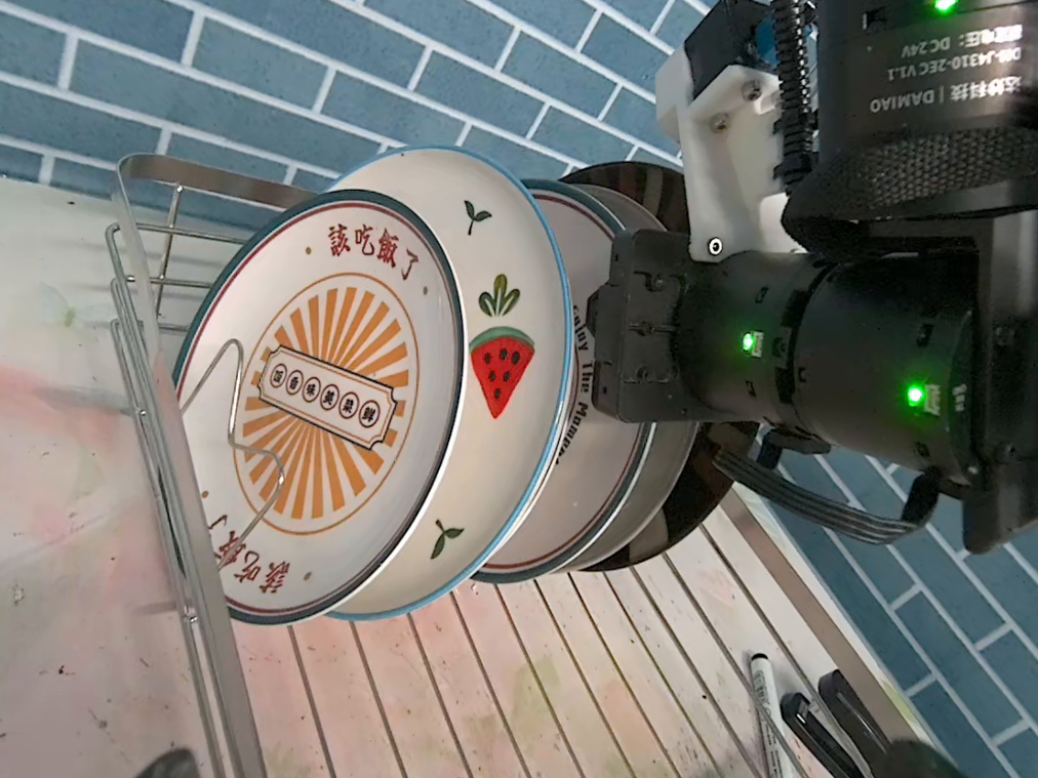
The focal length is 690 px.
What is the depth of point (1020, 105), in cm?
15.3
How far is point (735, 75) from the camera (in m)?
0.251
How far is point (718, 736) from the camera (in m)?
0.439
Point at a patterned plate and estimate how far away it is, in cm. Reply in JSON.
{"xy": [322, 351], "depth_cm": 32.2}
